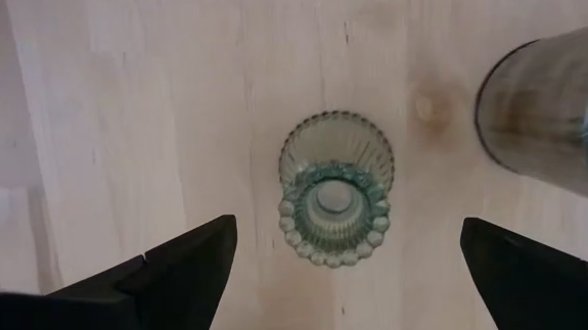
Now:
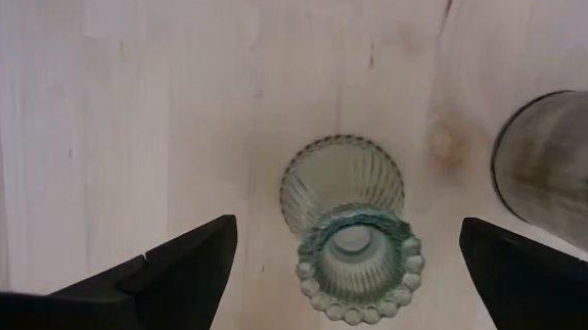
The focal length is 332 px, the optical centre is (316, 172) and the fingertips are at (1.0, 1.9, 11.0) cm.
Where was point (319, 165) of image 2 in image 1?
[309, 140]
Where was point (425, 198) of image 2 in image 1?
[415, 162]
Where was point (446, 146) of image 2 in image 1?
[428, 110]
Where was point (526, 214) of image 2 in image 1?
[516, 165]
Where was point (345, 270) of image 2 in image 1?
[329, 226]
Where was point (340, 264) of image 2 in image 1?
[324, 221]
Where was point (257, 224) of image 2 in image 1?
[261, 207]
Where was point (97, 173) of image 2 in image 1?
[118, 173]
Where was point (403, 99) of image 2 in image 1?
[381, 70]
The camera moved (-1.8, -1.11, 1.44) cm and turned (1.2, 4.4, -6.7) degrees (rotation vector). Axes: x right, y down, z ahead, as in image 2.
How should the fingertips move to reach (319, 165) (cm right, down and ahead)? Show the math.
Same point in image 1: (309, 140)
Lens distortion: small
Without the rotation = (309, 140) rotated by (-1.2, -4.4, 6.7) degrees = (287, 145)
Shift in x = 287 - 319 = -32 px
Pixels from centre = 287 - 316 = -29 px
Depth = (focal length × move right - pixels from centre × move ahead) / shift = (332 × (-1.8) - (-29) × 1.44) / (-32) = (-597.6 - (-41.76)) / (-32) = -555.84 / (-32) = 17.4 cm
Right of the camera = (x - centre x) × depth / focal length = (319 - 316) × 17.4 / 332 = 0.2 cm
Down from the camera = (y - centre y) × depth / focal length = (165 - 172) × 17.4 / 332 = -0.4 cm
From the fingertips = (right, down, depth) - fingertips = (0.2, -0.4, 17.4) - (1.0, 1.9, 11.0) = (-0.8, -2.3, 6.4) cm
Would closing now pinch that exact spot? no
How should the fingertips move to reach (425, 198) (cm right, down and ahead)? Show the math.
Same point in image 1: (415, 162)
Lens distortion: small
Without the rotation = (415, 162) rotated by (-1.2, -4.4, 6.7) degrees = (388, 179)
Shift in x = 388 - 425 = -37 px
Pixels from centre = 388 - 316 = 72 px
Depth = (focal length × move right - pixels from centre × move ahead) / shift = (332 × (-1.8) - 72 × 1.44) / (-37) = (-597.6 - 103.68) / (-37) = -701.28 / (-37) = 19.0 cm
Right of the camera = (x - centre x) × depth / focal length = (425 - 316) × 19.0 / 332 = 6.2 cm
Down from the camera = (y - centre y) × depth / focal length = (198 - 172) × 19.0 / 332 = 1.5 cm
From the fingertips = (right, down, depth) - fingertips = (6.2, 1.5, 19.0) - (1.0, 1.9, 11.0) = (5.2, -0.4, 8.0) cm
Would closing now pinch that exact spot? no
